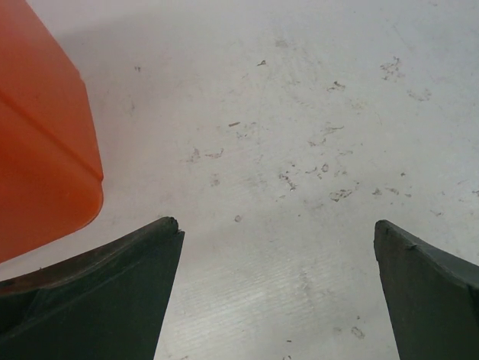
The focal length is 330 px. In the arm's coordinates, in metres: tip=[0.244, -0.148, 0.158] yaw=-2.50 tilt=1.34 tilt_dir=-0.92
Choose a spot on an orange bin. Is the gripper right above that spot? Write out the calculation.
Orange bin: pixel (33, 166)
Going straight down, the gripper lands at: (290, 285)
Gap right in the picture ≈ -0.186 m
Gap up in the picture ≈ 0.067 m
Picture right, in the arm's axes = (cos(yaw), sin(yaw)) = (cos(-2.50), sin(-2.50)) = (-0.801, -0.598)
Picture up, in the arm's axes = (-sin(yaw), cos(yaw)) = (0.598, -0.801)
Move = gap right × picture right + gap up × picture up = -0.186 × (-0.801, -0.598) + 0.067 × (0.598, -0.801) = (0.189, 0.058) m
New position = tip + move = (0.244, -0.148) + (0.189, 0.058) = (0.433, -0.090) m
Distance to move = √(0.189² + 0.058²) = 0.198 m
Lined up (within 0.02 m)? 0.198 ≥ 0.02, so no
